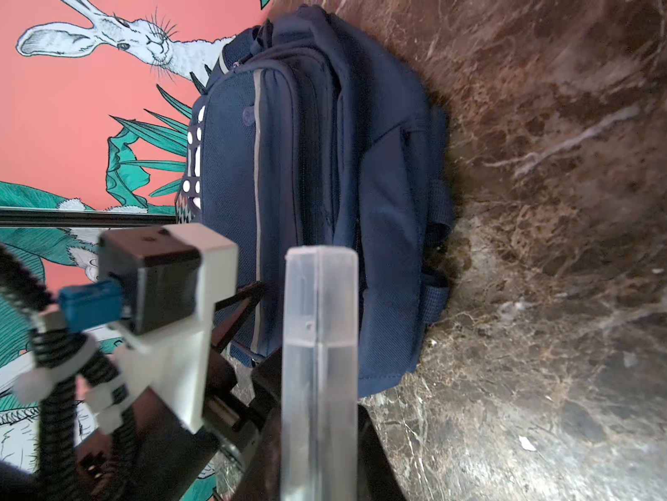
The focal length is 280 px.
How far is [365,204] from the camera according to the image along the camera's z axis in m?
0.17

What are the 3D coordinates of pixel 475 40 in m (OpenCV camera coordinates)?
(0.084, -0.116, 0.177)

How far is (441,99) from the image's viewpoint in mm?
193

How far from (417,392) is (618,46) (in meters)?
0.21

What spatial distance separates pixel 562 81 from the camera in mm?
146

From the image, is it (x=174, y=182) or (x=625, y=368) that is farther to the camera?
(x=174, y=182)

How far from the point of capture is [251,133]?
0.713 ft

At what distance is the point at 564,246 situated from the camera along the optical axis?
0.15 meters

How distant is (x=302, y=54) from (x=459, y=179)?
0.429 feet

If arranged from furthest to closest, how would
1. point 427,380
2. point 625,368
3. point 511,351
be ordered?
point 427,380, point 511,351, point 625,368

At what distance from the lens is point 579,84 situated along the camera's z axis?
5.56 inches

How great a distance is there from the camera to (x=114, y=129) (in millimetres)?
521

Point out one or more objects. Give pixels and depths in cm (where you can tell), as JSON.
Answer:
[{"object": "translucent pencil case", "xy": [319, 330]}, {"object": "backpack", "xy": [309, 173], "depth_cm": 19.2}]

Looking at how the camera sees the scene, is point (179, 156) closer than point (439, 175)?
No

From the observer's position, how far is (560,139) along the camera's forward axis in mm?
147

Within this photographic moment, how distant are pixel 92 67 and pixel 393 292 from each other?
0.56m

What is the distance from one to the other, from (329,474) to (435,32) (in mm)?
236

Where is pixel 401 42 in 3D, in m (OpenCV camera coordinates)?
(0.050, -0.144, 0.217)
